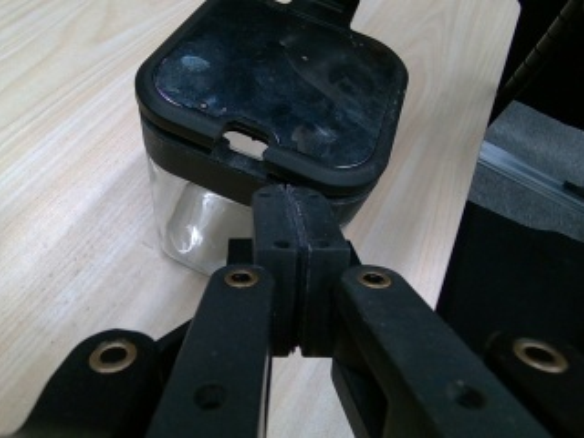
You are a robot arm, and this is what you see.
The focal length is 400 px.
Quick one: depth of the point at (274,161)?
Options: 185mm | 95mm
95mm
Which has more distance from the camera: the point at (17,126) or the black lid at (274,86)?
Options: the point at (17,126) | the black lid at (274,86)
the point at (17,126)
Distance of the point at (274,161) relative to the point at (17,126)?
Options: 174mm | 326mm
174mm
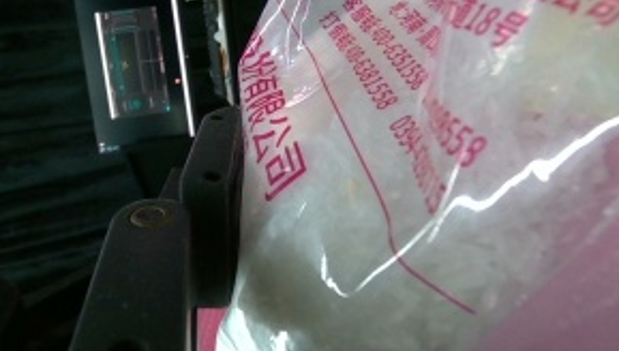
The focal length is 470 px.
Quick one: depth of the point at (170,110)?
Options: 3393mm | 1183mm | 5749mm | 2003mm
2003mm
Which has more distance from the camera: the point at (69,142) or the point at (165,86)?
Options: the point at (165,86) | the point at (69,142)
the point at (69,142)
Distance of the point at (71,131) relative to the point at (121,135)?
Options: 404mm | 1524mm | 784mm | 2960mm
784mm
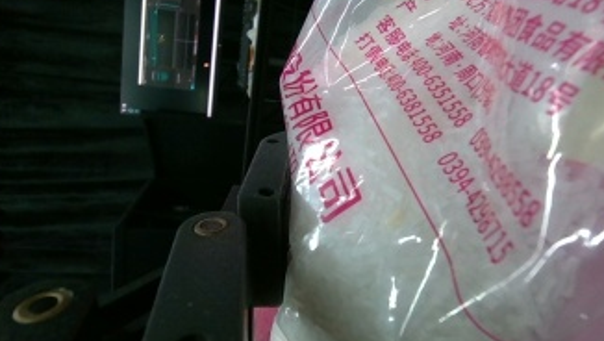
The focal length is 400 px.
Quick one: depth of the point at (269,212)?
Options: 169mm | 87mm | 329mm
87mm
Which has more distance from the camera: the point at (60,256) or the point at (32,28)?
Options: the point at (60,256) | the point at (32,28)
the point at (60,256)
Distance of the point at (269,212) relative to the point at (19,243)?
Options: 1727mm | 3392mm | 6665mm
3392mm
